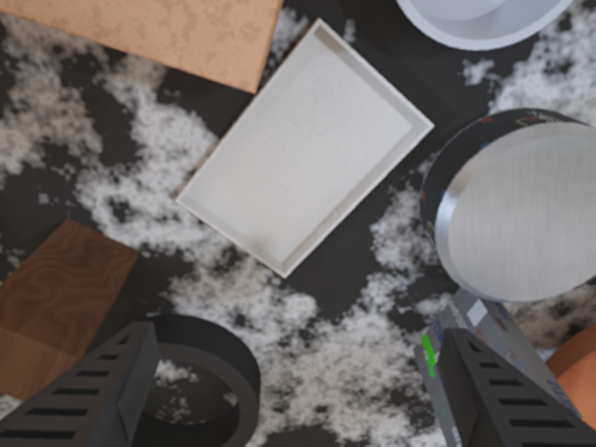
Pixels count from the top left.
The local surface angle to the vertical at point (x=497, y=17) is 14°.
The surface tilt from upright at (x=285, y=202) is 90°.
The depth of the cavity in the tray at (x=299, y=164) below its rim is 0.4 inches.
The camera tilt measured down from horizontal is 64°.
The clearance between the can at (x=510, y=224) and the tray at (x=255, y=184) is 0.5 inches.
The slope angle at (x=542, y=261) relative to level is 0°.
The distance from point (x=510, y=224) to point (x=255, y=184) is 4.5 inches.
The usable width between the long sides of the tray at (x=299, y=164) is 2.5 inches.
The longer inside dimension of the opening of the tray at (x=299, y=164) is 3.9 inches.
